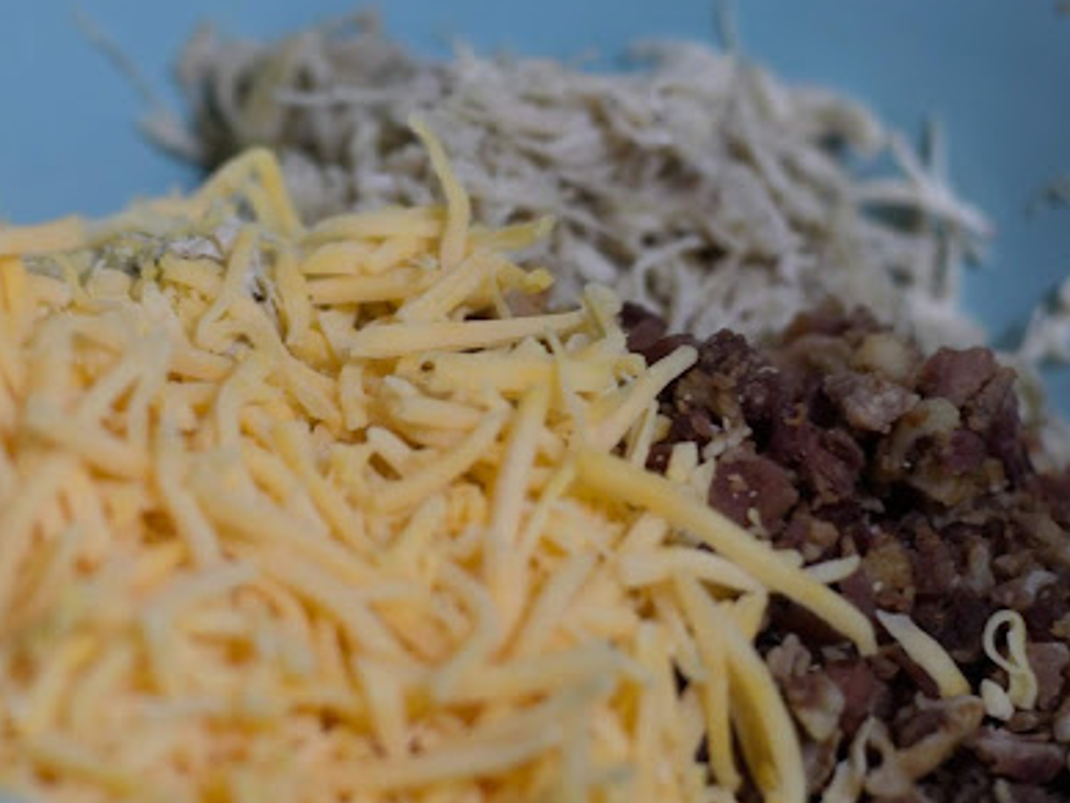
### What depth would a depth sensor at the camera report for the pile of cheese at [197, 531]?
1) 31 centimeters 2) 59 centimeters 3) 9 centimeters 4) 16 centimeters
1)

